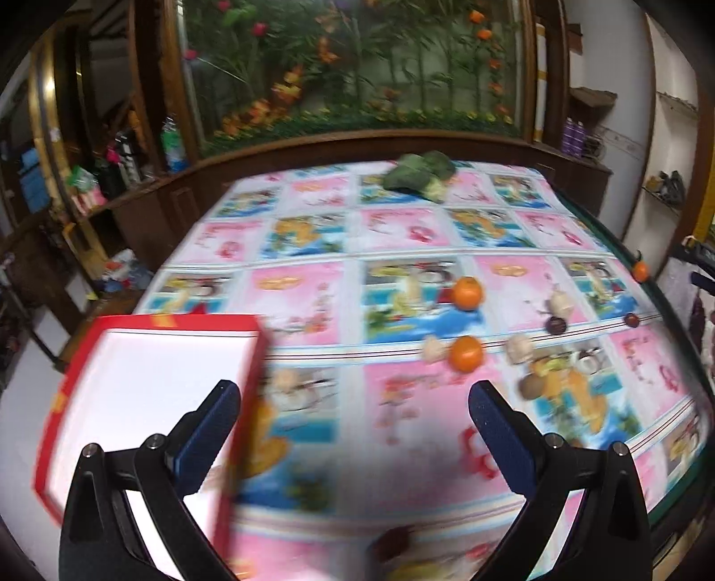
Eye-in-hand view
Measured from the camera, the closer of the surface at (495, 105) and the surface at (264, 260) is the surface at (264, 260).
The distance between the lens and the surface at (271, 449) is 18.1 centimeters.
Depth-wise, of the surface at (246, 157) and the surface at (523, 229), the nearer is the surface at (523, 229).
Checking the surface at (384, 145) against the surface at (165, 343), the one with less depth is the surface at (165, 343).
